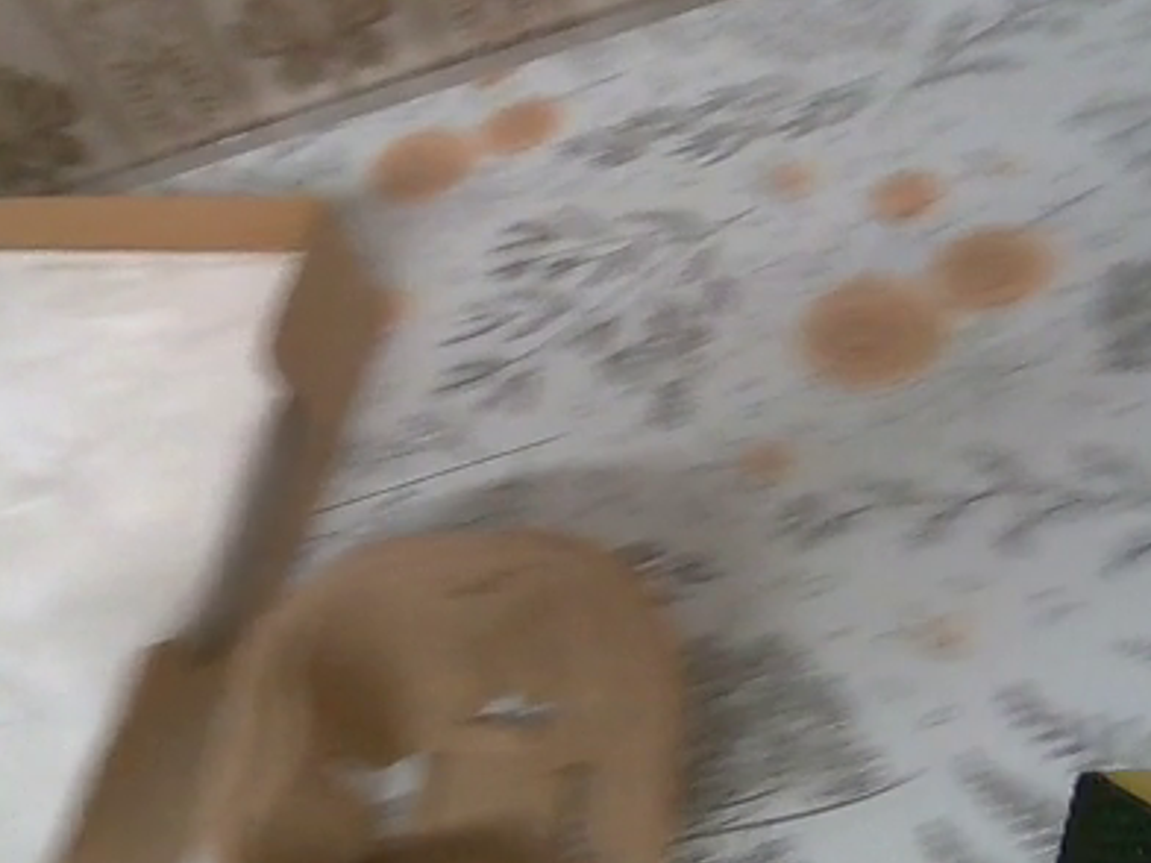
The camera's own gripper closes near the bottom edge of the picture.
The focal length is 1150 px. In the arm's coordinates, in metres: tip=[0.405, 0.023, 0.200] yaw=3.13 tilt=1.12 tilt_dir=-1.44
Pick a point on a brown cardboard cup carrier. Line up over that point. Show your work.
Brown cardboard cup carrier: at (456, 820)
Going straight down, the gripper lands: below the picture
Error right in the picture: about -0.063 m
Error up in the picture: about 0.063 m
Picture right, in the arm's axes = (cos(yaw), sin(yaw)) = (cos(3.13), sin(3.13)) = (-1.000, 0.012)
Picture up, in the arm's axes = (-sin(yaw), cos(yaw)) = (-0.012, -1.000)
Move = error right * picture right + error up * picture up = -0.063 * (-1.000, 0.012) + 0.063 * (-0.012, -1.000) = (0.062, -0.064) m
Target = tip + move = (0.405, 0.023) + (0.062, -0.064) = (0.467, -0.041) m
Distance to move = sqrt(0.062^2 + (-0.064)^2) = 0.089 m
Lined up to begin with (within 0.02 m)? 0.089 >= 0.02, so no
